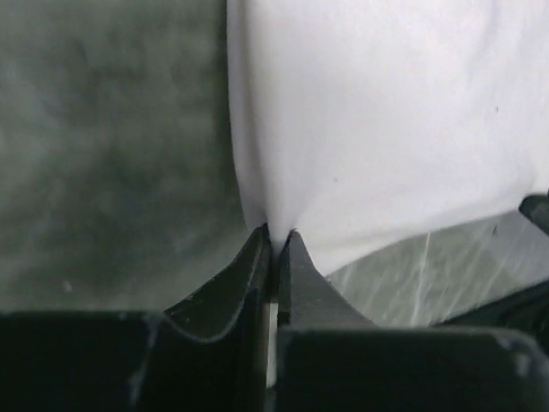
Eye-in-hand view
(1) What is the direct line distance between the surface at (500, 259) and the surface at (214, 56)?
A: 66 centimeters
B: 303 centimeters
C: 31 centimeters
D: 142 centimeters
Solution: C
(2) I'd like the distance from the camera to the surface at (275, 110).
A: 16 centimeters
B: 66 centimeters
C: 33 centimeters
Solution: A
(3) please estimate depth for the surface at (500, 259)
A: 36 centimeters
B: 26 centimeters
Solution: A
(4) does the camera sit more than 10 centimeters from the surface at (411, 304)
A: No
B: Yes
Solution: B
